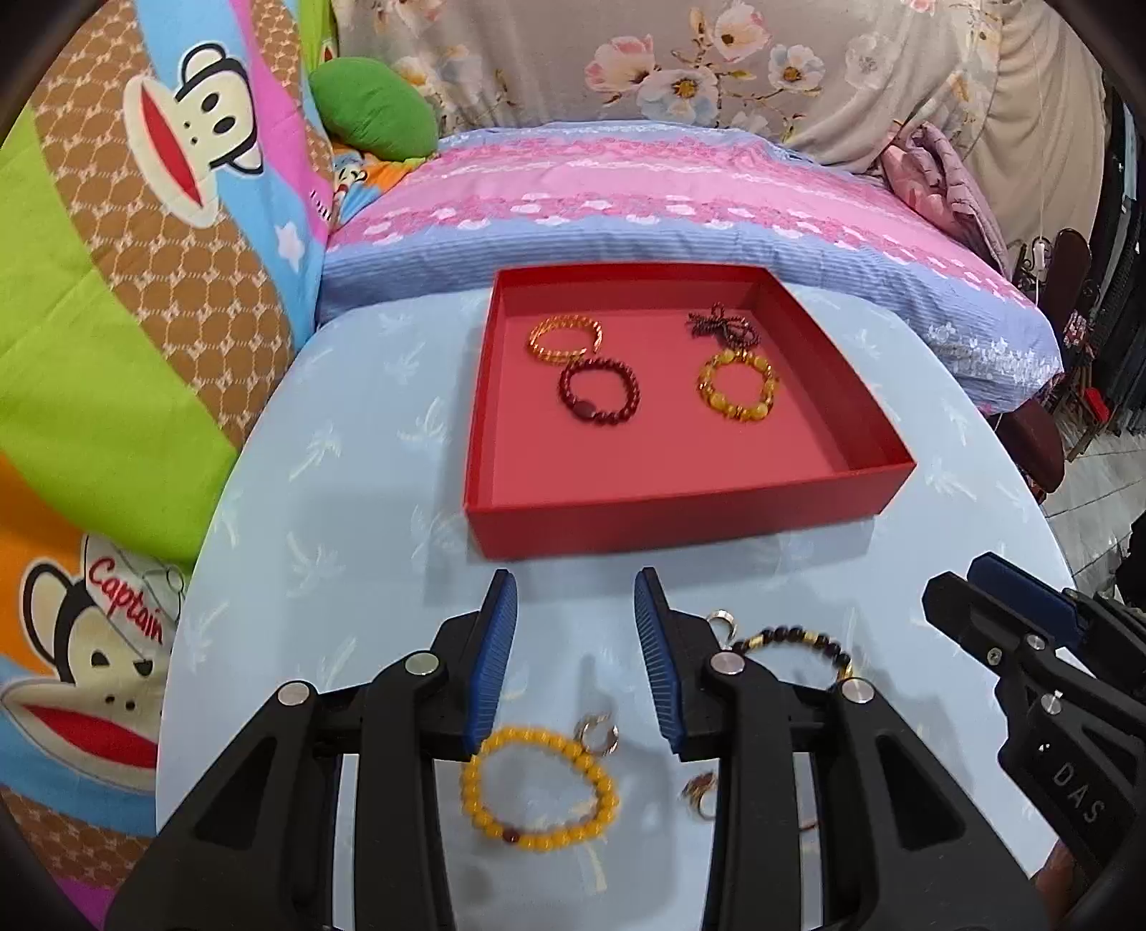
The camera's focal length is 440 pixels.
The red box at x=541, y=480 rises 0.051 meters from the table.
